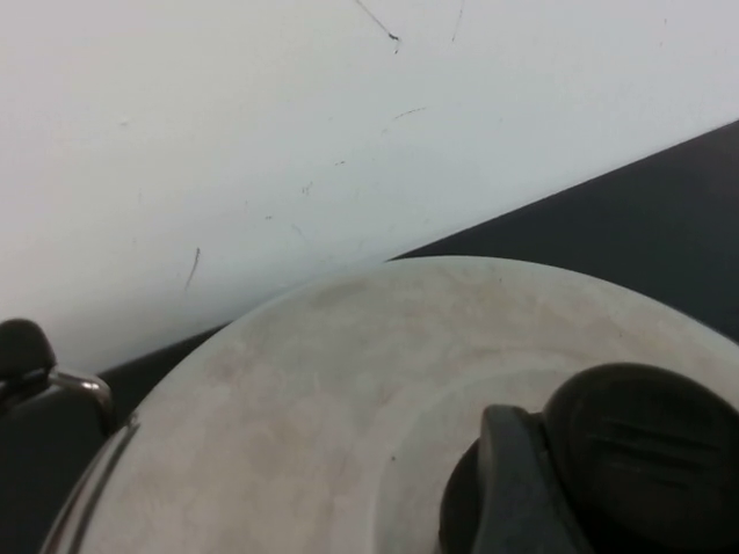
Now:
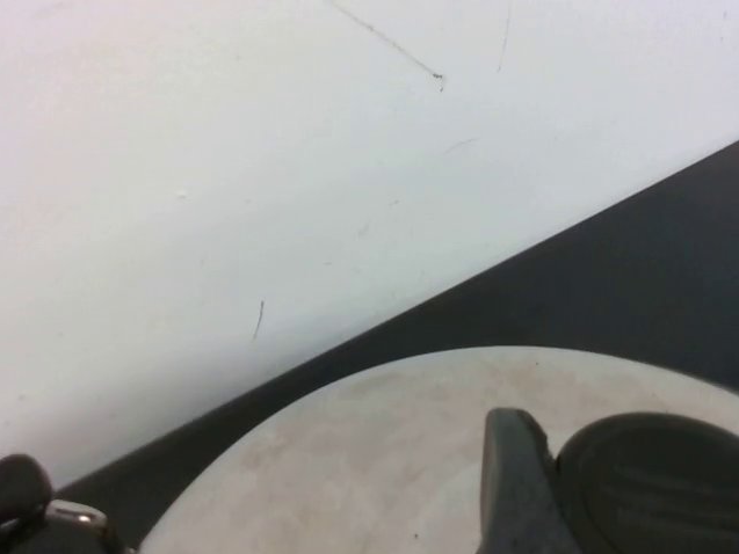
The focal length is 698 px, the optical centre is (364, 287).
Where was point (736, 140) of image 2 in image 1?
[667, 147]
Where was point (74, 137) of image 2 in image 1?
[17, 43]
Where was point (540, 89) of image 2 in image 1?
[490, 67]
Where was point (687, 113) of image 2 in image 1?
[625, 112]
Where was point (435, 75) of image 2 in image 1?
[391, 36]
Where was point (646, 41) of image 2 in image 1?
[594, 34]
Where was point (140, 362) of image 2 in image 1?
[65, 298]
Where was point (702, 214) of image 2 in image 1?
[631, 212]
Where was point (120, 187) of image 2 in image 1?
[59, 104]
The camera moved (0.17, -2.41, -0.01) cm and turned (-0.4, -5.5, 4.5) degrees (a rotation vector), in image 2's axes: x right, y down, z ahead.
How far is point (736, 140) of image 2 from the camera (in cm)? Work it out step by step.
Same point in image 1: (667, 147)
Lens distortion: small
With the camera's turn undone = (667, 147) rotated by (0.4, 5.5, -4.5) degrees = (738, 108)
Disparity in y = 108 − 140 = -32 px
Pixels from centre = 108 − 287 = -179 px
Depth = (focal length × move down − pixels from centre × move ahead) ÷ disparity = (698 × (-2.41) − (-179) × (-0.01)) ÷ (-32) = (-1682.18 − 1.79) ÷ (-32) = -1683.97 ÷ (-32) = 52.6 cm
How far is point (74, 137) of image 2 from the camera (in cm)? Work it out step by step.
Same point in image 1: (17, 43)
Lens distortion: small
With the camera's turn undone = (17, 43) rotated by (0.4, 5.5, -4.5) degrees = (79, 72)
Disparity in y = 72 − 137 = -65 px
Pixels from centre = 72 − 287 = -215 px
Depth = (focal length × move down − pixels from centre × move ahead) ÷ disparity = (698 × (-2.41) − (-215) × (-0.01)) ÷ (-65) = (-1682.18 − 2.15) ÷ (-65) = -1684.33 ÷ (-65) = 25.9 cm
